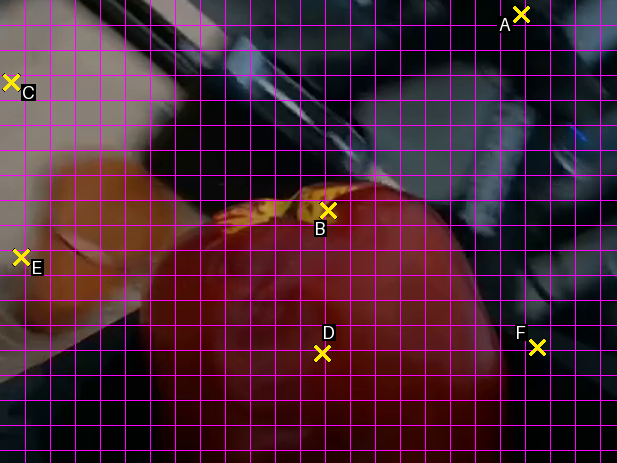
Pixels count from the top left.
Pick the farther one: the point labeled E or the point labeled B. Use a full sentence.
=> Of the point labeled E and the point labeled B, the more remote from the camera is the point labeled E.
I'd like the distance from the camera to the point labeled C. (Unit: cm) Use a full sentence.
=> The point labeled C is at a depth of 49.8 cm.
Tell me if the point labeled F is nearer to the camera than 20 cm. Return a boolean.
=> true
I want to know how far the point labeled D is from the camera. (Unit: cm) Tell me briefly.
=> The depth of the point labeled D is 7.3 cm.
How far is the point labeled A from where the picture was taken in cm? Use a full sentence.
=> Looking through the camera, the point labeled A is about 38.5 cm away.
